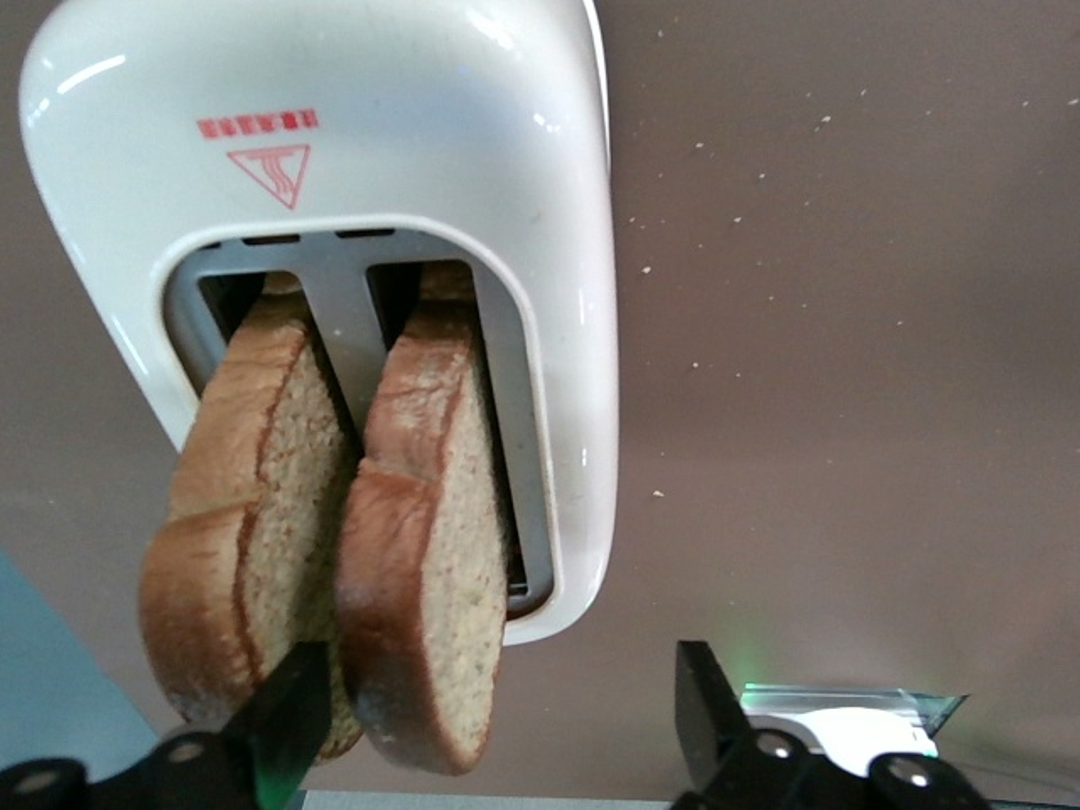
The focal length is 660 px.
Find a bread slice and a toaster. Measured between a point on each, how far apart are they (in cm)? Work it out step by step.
Bread slice: at (422, 564), depth: about 12.7 cm
Toaster: at (346, 144), depth: about 12.9 cm
Gap in the image plane: about 8.4 cm
Depth gap = 12.9 - 12.7 = 0.2 cm
Distance = sqrt(gap in the image plane^2 + depth gap^2) = sqrt(8.4^2 + 0.2^2) = 8.4 cm
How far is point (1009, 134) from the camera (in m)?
0.28
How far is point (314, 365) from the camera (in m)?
0.16
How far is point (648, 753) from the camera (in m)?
0.66
